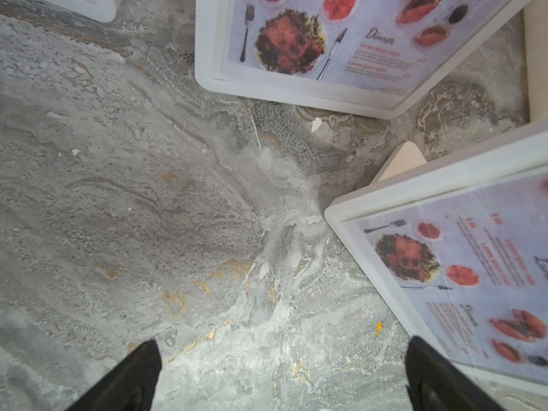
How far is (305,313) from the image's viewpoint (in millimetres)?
186

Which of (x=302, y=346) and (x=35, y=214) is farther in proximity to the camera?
(x=302, y=346)

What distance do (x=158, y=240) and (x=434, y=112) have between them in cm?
25.7

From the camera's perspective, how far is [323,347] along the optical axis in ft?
0.622

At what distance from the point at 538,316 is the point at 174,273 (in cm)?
20.6

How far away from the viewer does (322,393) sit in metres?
0.187

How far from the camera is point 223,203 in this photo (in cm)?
17.1

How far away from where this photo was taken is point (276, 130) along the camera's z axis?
18.6 cm

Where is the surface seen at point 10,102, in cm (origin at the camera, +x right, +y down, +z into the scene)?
(-14.2, -5.2, 14.0)

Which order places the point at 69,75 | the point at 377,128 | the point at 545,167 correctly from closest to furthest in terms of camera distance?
the point at 545,167
the point at 69,75
the point at 377,128

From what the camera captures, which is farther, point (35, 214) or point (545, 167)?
point (35, 214)

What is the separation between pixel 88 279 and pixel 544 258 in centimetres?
23.2

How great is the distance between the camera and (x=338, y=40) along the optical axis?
0.466 ft

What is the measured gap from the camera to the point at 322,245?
0.193 m

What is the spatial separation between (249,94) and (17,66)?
0.417ft

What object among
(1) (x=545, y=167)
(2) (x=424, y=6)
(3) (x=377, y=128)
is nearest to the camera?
(1) (x=545, y=167)

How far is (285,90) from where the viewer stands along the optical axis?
0.569 feet

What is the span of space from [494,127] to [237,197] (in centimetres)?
28.3

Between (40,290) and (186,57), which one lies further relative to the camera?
(186,57)

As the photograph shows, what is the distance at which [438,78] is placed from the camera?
0.174 m

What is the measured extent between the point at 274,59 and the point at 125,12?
97mm

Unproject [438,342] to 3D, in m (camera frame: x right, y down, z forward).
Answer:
(0.132, 0.103, 0.197)

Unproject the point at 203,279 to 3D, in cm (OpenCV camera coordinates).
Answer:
(-4.6, 4.5, 16.5)
